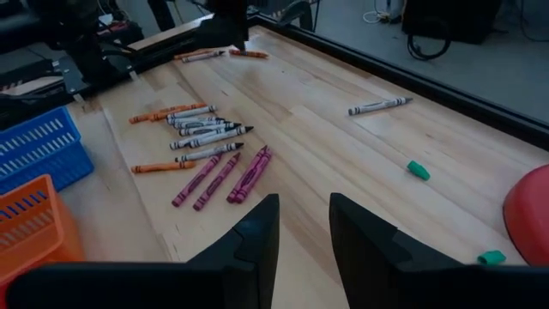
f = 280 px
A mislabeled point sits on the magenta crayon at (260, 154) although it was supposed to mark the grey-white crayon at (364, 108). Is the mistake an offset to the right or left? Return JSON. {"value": "left"}
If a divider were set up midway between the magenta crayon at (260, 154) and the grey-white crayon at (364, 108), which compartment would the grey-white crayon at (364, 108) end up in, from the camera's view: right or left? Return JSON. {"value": "right"}
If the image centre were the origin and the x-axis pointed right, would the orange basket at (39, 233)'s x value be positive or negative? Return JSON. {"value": "negative"}
